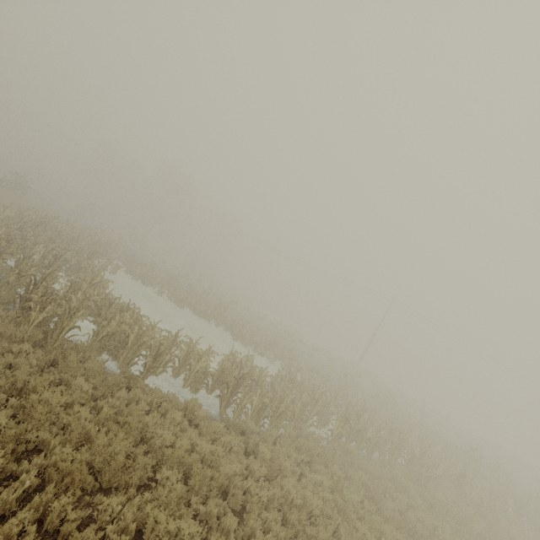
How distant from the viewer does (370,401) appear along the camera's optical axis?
66.8 ft

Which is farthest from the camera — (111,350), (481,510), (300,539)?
(481,510)

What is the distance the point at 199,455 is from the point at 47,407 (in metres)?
3.73

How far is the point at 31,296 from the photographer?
26.5 ft

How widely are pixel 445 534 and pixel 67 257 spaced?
2069cm

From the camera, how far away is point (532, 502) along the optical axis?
16.7 m

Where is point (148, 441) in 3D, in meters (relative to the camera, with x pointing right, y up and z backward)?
(-3.10, -4.40, -6.92)

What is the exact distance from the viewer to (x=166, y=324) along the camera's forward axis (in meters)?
18.3

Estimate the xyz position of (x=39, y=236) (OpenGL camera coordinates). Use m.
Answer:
(-13.25, 1.91, -15.51)

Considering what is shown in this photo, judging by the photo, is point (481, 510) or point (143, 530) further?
point (481, 510)

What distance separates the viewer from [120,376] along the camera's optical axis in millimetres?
7945

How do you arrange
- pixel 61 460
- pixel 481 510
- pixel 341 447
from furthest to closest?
pixel 481 510 > pixel 341 447 > pixel 61 460

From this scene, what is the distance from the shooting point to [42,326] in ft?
26.9

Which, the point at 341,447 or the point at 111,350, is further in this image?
the point at 341,447

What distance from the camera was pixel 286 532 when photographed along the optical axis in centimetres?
615

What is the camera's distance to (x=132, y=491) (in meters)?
5.37

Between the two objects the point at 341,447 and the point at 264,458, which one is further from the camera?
the point at 341,447

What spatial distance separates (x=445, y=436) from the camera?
27.9m
